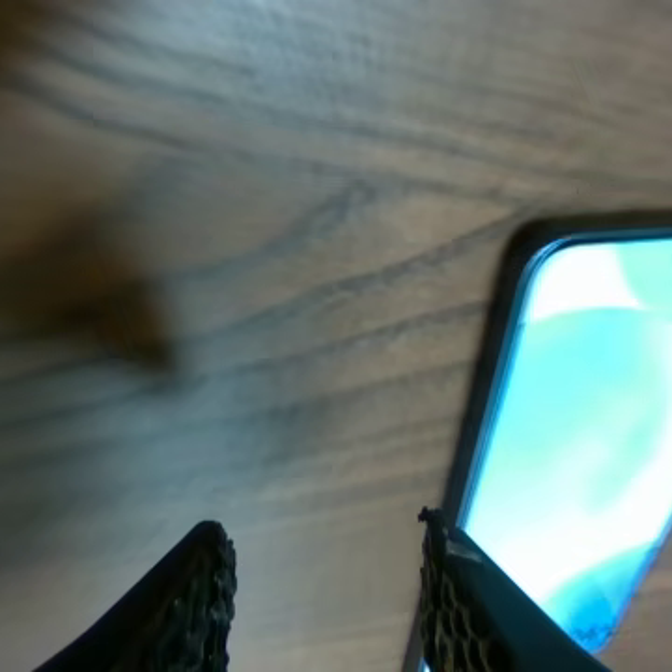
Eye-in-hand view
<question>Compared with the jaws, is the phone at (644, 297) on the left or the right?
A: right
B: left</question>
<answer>A</answer>
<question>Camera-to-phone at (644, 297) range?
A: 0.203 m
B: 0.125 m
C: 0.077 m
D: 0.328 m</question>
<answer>B</answer>
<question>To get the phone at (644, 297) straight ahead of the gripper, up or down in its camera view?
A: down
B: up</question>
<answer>B</answer>
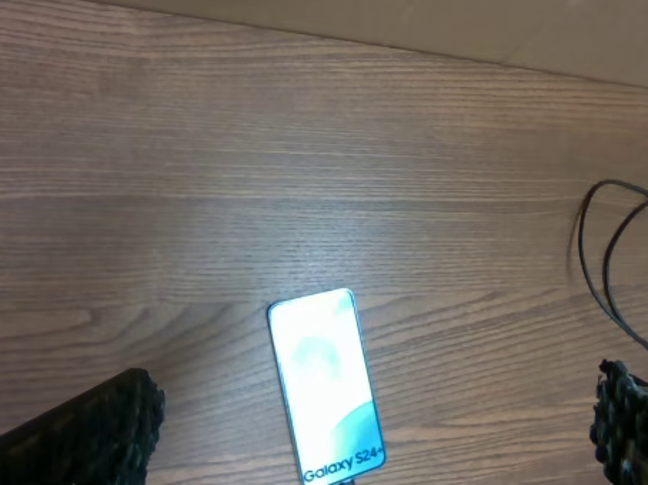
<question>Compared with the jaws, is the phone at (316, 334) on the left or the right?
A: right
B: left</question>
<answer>B</answer>
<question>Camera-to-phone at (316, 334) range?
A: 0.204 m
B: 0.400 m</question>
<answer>B</answer>
